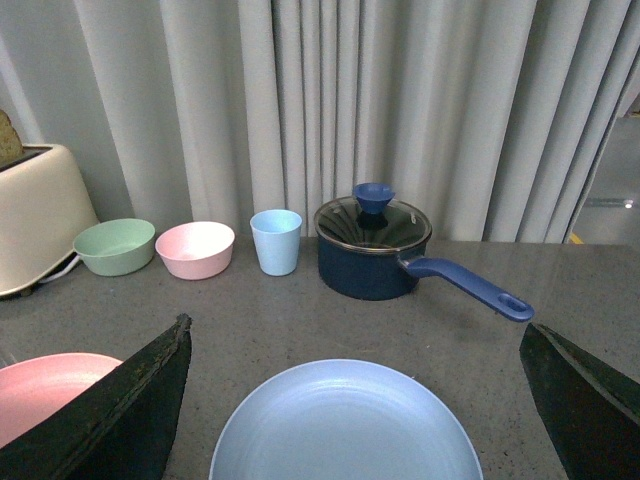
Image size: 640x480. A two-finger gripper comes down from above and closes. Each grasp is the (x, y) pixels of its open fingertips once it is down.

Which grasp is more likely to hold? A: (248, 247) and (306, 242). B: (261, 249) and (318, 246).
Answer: A

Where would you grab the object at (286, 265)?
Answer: [[248, 249], [306, 244]]

